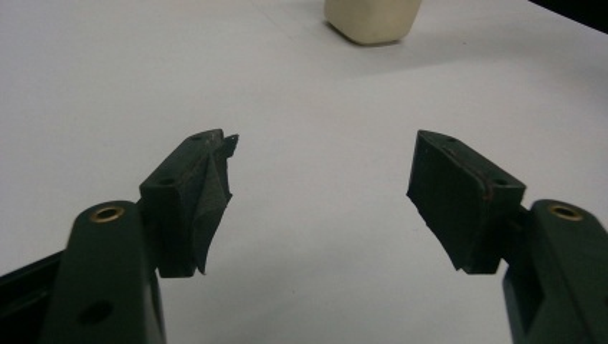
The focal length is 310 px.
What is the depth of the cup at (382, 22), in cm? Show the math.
True size: about 8.8 cm
Endpoints: (329, 22), (412, 22)
Size in the image = 412 - 329 = 83 px
Distance from the camera = focal length * true size / size in the image = 310 * 8.8 / 83 = 32.9 cm
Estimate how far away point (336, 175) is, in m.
0.194
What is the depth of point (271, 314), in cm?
13.1
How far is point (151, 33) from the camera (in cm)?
28.4
